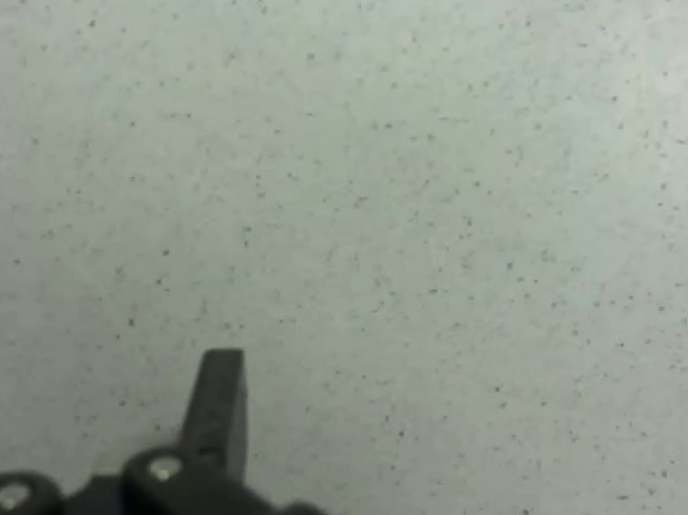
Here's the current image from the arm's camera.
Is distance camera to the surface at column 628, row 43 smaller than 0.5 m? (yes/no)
yes
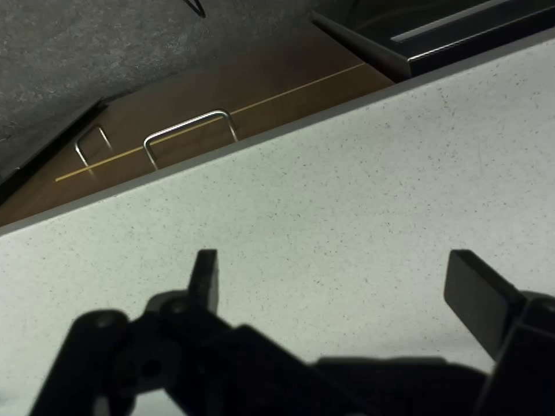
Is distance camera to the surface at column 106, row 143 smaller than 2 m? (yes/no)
yes
